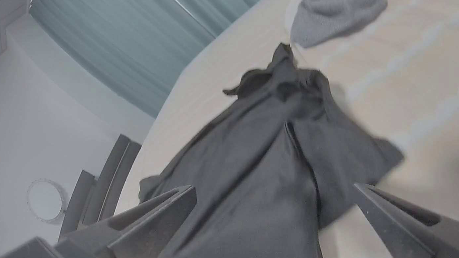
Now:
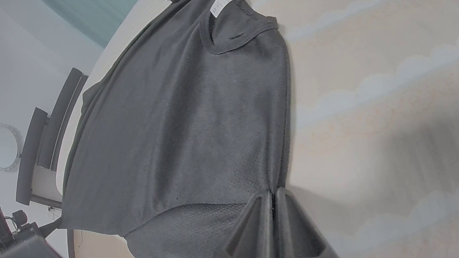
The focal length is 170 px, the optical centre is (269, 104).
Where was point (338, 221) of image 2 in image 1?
out of view
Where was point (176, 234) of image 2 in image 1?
out of view
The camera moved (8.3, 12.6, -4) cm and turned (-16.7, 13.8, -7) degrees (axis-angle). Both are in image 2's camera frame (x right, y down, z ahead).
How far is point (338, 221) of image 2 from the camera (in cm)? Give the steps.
In image 1: out of view, so can't triangulate
Estimated depth ≈ 7.5 cm
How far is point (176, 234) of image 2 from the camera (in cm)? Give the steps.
In image 1: out of view, so can't triangulate
Estimated depth ≈ 10.0 cm
